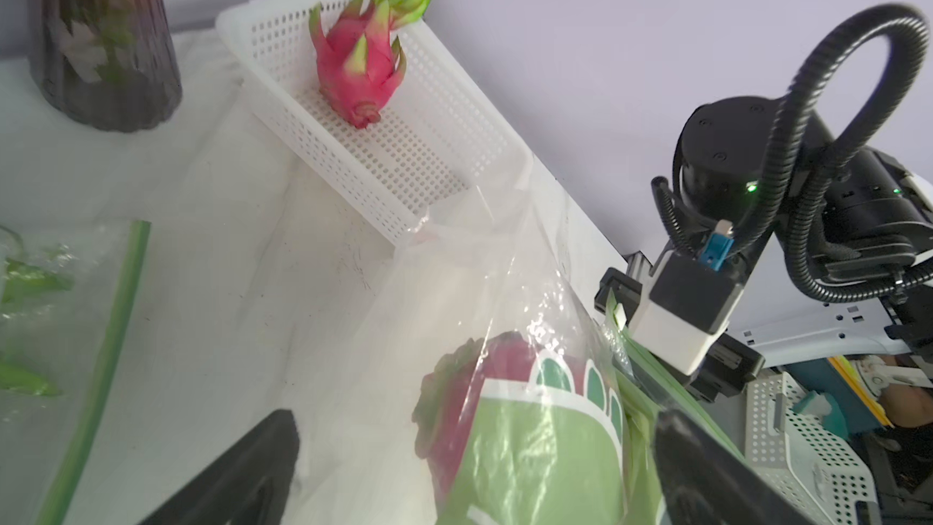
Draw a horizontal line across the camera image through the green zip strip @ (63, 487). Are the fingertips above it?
Yes.
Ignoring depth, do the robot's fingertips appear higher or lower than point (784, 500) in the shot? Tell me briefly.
The robot's fingertips are higher in the shot.
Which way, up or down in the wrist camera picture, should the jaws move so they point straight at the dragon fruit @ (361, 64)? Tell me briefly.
Up from the camera's view.
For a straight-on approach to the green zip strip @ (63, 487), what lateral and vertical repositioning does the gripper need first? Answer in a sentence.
Move 25.8 cm to the left and 14.8 cm down to align with the green zip strip @ (63, 487).
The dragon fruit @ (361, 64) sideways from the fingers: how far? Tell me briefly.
Around 14.5 cm to the left.
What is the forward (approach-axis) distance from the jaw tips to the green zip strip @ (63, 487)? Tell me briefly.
Approximately 6.9 cm.
